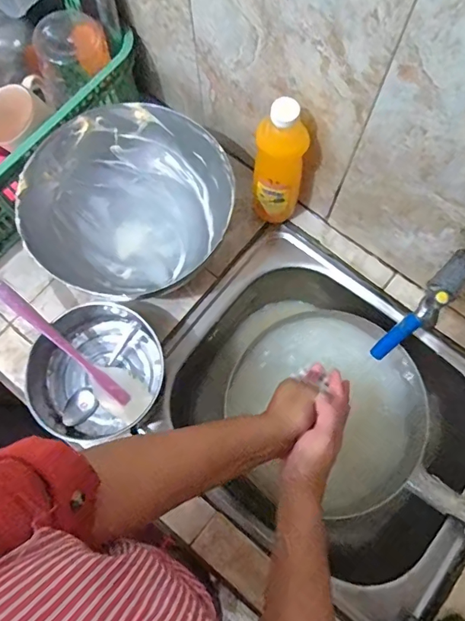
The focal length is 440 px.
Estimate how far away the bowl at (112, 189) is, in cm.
63.6
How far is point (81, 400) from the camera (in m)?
0.595
